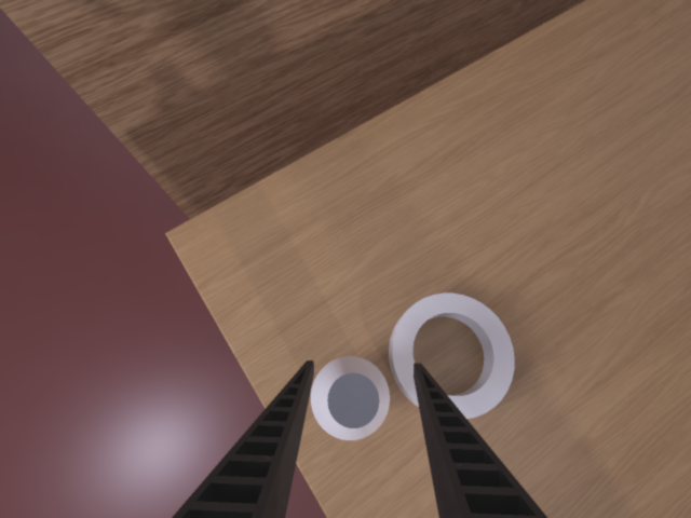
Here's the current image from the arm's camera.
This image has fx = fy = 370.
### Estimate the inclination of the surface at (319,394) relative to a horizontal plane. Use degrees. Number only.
64

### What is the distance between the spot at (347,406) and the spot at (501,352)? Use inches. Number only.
8

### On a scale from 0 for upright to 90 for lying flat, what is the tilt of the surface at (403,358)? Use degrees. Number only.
90

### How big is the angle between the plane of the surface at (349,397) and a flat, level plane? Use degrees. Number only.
0

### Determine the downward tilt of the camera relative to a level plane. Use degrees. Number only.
72

